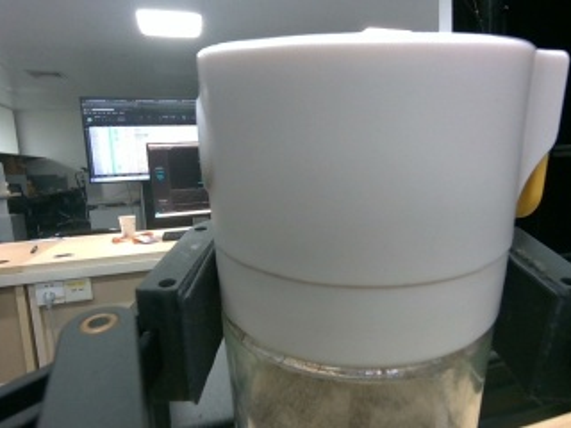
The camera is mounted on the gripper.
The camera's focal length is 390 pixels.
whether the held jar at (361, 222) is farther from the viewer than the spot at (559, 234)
No.

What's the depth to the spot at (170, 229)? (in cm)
171.6 cm.

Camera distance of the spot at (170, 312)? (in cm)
7.2 cm.

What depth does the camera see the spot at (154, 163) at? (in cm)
164.9 cm.

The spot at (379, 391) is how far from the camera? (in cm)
6.7 cm.

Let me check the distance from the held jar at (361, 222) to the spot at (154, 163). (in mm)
1695 mm.

